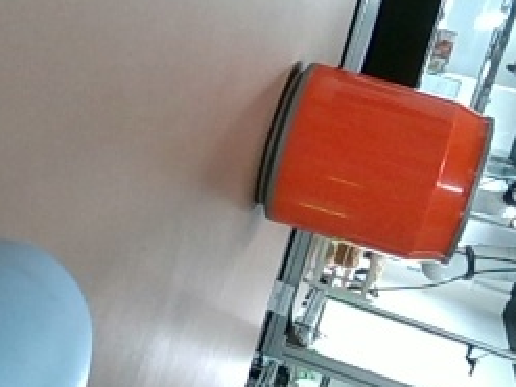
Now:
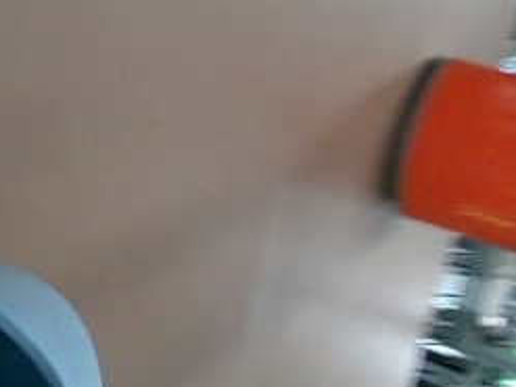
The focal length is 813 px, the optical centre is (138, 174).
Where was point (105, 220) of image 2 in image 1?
[77, 220]
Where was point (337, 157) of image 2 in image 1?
[233, 158]
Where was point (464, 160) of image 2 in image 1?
[336, 162]
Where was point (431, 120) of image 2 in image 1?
[303, 123]
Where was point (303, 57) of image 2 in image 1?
[228, 49]
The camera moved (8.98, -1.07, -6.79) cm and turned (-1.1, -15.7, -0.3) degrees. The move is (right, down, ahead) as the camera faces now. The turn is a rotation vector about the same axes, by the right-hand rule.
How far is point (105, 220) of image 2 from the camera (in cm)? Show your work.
Match in image 1: (77, 220)
Lens distortion: small
Without the rotation = (77, 220) rotated by (1.1, 15.7, 0.3) degrees = (302, 205)
Parallax in x = 302 - 105 = 197 px
Pixels from centre = 302 - 138 = 164 px
Depth = (focal length * move right - pixels from centre * move ahead) / parallax = (813 * 8.98 - 164 * (-6.79)) / 197 = (7300.74 - (-1113.56)) / 197 = 8414.3 / 197 = 42.7 cm
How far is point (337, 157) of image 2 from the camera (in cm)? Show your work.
Match in image 1: (233, 158)
Lens distortion: small
Without the rotation = (233, 158) rotated by (1.1, 15.7, 0.3) degrees = (473, 142)
Parallax in x = 473 - 337 = 136 px
Pixels from centre = 473 - 138 = 335 px
Depth = (focal length * move right - pixels from centre * move ahead) / parallax = (813 * 8.98 - 335 * (-6.79)) / 136 = (7300.74 - (-2274.65)) / 136 = 9575.39 / 136 = 70.4 cm
